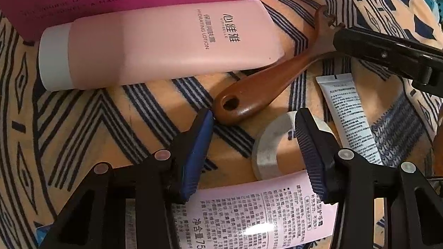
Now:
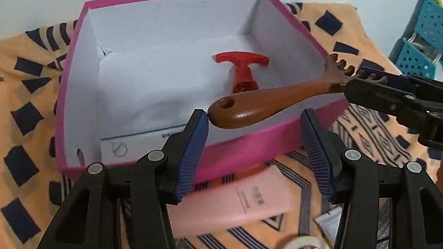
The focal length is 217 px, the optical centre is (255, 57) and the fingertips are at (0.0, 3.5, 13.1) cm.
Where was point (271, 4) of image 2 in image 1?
out of view
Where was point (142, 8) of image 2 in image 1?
out of view
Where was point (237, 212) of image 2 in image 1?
[192, 46]
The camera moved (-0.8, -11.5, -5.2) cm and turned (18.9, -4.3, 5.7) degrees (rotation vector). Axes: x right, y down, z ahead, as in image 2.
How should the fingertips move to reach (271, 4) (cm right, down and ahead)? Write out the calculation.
Match in image 1: out of view, so can't triangulate
Estimated depth ≈ 34.2 cm
Right of the camera ≈ 2.6 cm
Down from the camera ≈ -8.7 cm
From the fingertips = (right, down, depth) - fingertips = (2.6, -8.7, 34.2) - (0.0, 3.5, 13.1) = (2.6, -12.2, 21.1) cm
Between the fingers? no
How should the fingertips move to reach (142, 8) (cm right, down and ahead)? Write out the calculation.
Match in image 1: out of view, so can't triangulate
Estimated depth ≈ 28.5 cm
Right of the camera ≈ -16.6 cm
Down from the camera ≈ -7.3 cm
From the fingertips = (right, down, depth) - fingertips = (-16.6, -7.3, 28.5) - (0.0, 3.5, 13.1) = (-16.6, -10.8, 15.4) cm
Between the fingers? no
